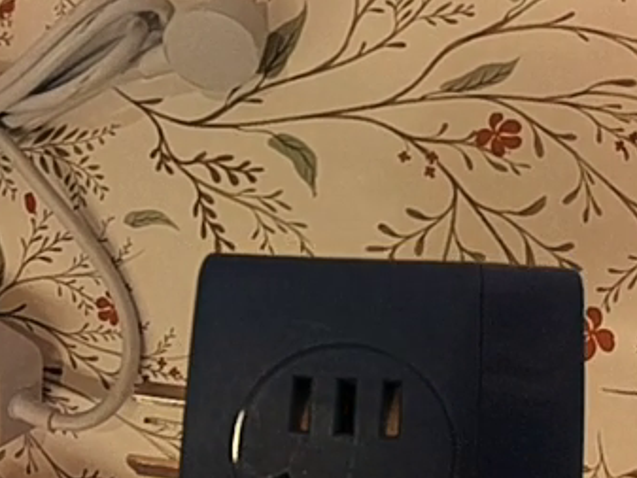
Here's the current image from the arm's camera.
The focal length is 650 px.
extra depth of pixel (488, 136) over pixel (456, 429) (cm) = 13
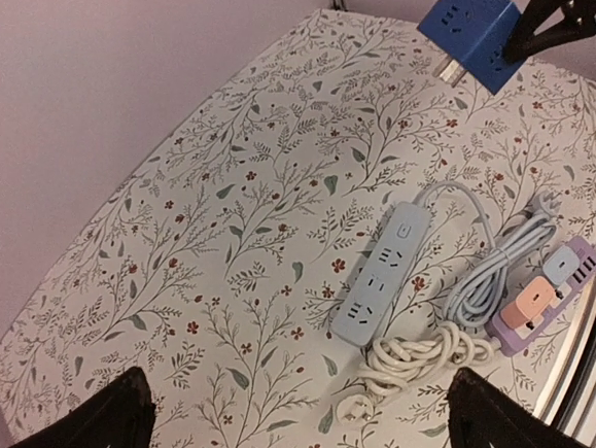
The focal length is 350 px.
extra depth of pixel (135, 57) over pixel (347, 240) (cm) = 8
